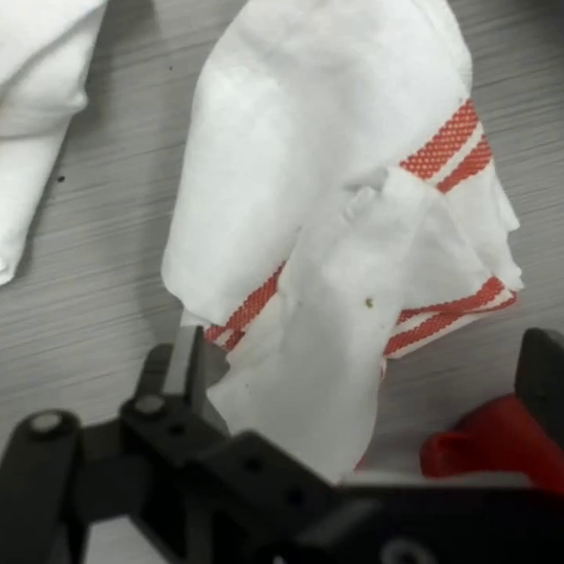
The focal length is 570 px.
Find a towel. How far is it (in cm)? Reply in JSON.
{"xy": [339, 255], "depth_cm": 16.6}
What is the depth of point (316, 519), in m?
0.08
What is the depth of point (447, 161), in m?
0.16
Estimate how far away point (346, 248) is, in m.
0.17
